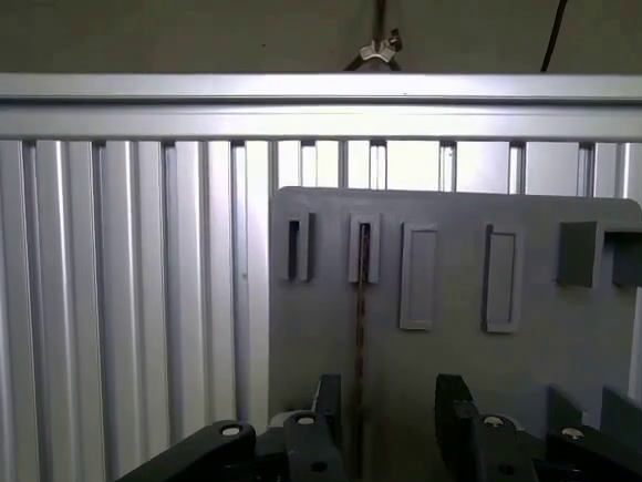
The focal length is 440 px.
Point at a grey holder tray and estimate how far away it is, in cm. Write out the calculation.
Position in the image: (505, 293)
Edge pixels: (271, 342), (630, 353)
Size in the image = √((630 - 271)² + (353 - 342)²) = 359 px
Actual size ≈ 20.4 cm
Depth = focal length · actual size / size in the image = 440 · 20.4 / 359 = 25.0 cm
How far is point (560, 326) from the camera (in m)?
0.25
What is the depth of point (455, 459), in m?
0.12
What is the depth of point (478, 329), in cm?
24.5
